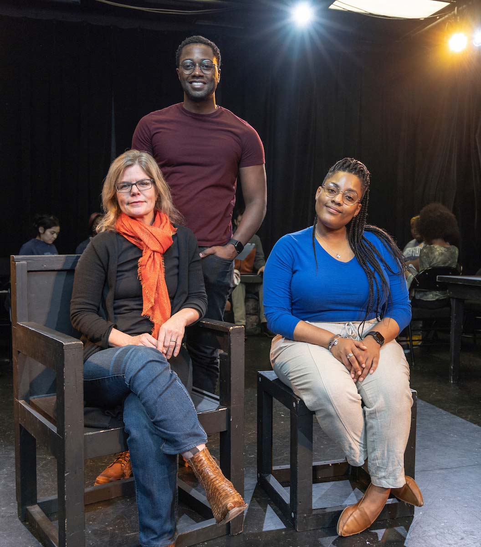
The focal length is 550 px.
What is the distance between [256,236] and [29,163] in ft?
7.90

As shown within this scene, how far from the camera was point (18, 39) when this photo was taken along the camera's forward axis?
548cm

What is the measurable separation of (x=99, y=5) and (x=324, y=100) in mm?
2692

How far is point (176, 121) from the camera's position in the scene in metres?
2.11

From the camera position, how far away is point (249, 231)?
2.19 meters

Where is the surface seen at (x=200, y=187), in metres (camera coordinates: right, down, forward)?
(-0.15, -0.33, 2.08)

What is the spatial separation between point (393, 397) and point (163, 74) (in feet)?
16.6

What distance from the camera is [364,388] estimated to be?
171 cm

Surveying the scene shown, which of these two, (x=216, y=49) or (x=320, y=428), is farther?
(x=320, y=428)

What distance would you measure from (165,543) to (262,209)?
1.28 meters

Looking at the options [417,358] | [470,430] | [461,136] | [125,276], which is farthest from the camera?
[461,136]

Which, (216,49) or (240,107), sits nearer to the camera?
(216,49)

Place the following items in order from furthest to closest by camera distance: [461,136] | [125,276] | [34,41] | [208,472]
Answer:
1. [461,136]
2. [34,41]
3. [125,276]
4. [208,472]

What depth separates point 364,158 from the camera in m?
6.84

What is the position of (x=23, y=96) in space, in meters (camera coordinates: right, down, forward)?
(-2.16, -1.76, 5.49)

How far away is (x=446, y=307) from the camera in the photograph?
4578 mm

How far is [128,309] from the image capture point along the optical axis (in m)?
1.76

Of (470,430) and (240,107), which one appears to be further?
(240,107)

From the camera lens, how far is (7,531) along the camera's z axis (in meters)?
1.71

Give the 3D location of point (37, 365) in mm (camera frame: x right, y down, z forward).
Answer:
(-660, 298, 1790)

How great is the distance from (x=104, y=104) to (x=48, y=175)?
3.08ft

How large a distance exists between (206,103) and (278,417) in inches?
65.5

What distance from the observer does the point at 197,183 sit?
6.82 feet
